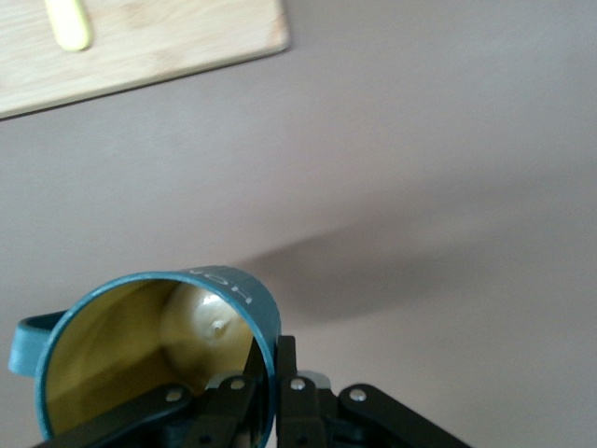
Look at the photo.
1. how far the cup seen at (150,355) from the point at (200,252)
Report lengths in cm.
14.2 centimetres
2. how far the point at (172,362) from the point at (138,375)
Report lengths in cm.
2.7 centimetres
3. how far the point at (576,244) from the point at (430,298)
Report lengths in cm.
14.6 centimetres
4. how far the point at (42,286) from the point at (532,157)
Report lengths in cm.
46.4 centimetres
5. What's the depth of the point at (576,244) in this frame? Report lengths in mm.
336 millimetres
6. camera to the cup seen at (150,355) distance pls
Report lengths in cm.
19.7 centimetres
